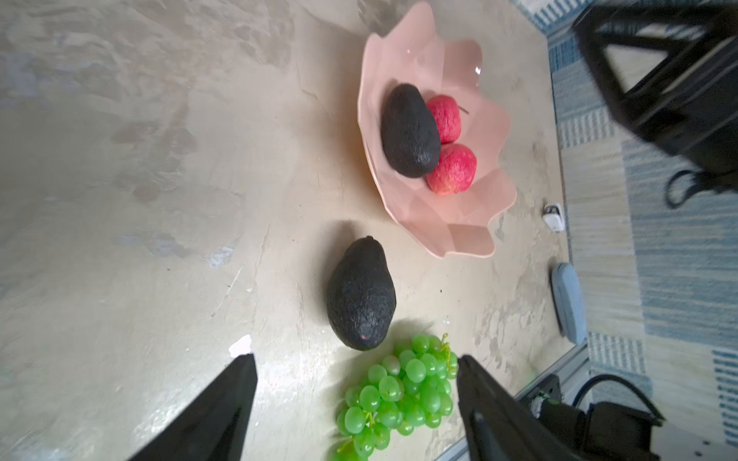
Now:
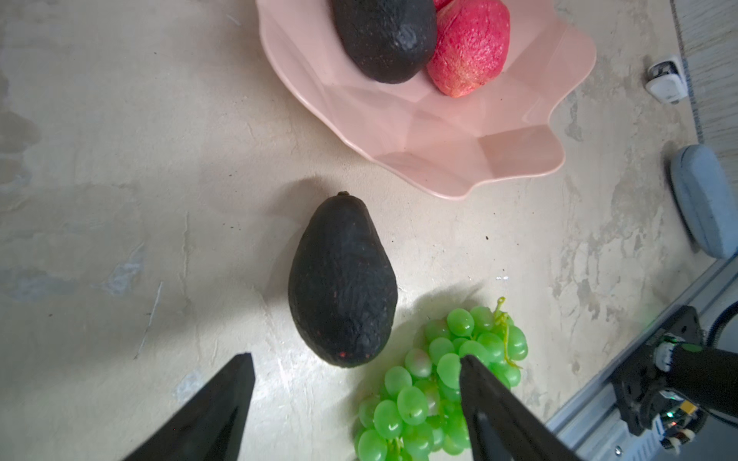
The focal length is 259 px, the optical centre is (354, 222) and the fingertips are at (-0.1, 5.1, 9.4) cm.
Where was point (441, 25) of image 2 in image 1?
[441, 155]
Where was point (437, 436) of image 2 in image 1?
[400, 417]
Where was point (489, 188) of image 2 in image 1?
[451, 257]
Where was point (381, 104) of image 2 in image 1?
[396, 186]
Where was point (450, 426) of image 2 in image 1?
[407, 412]
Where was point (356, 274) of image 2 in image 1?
[380, 288]
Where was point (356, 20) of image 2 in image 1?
[399, 140]
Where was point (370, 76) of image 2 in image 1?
[394, 168]
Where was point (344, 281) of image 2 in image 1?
[373, 291]
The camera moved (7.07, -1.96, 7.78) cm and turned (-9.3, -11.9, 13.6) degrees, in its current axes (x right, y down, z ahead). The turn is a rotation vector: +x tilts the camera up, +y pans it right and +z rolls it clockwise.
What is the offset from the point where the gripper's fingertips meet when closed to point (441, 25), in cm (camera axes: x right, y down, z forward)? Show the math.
Match in image 1: (441, 155)
Lens distortion: small
Corrected for the turn = (441, 155) rotated by (9.3, 11.9, -13.6) degrees = (487, 70)
Disparity in x = 487 - 441 = 46 px
Pixels from centre = 487 - 354 = 133 px
Depth = (focal length × move right - pixels from centre × move ahead) / disparity = (259 × 7.07 - 133 × 7.78) / 46 = (1831.13 - 1034.74) / 46 = 796.39 / 46 = 17.3 cm
Right of the camera ≈ 5.9 cm
Down from the camera ≈ -12.3 cm
Offset = (right, down, depth) - fingertips = (5.9, -12.3, 17.3) - (-0.1, 5.1, 9.4) = (6.0, -17.4, 7.9) cm
Between the fingers? no
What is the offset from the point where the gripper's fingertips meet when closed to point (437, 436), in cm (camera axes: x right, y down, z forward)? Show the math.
Match in image 1: (400, 417)
Lens distortion: small
Corrected for the turn = (400, 417) rotated by (9.3, 11.9, -13.6) degrees = (490, 348)
Disparity in y = 348 - 436 = -88 px
Pixels from centre = 348 - 222 = 126 px
Depth = (focal length × move down - pixels from centre × move ahead) / disparity = (259 × (-1.96) - 126 × 7.78) / (-88) = (-507.64 - 980.28) / (-88) = -1487.92 / (-88) = 16.9 cm
Right of the camera ≈ 5.5 cm
Down from the camera ≈ 13.1 cm
Offset = (right, down, depth) - fingertips = (5.5, 13.1, 16.9) - (-0.1, 5.1, 9.4) = (5.6, 8.0, 7.5) cm
Between the fingers? no
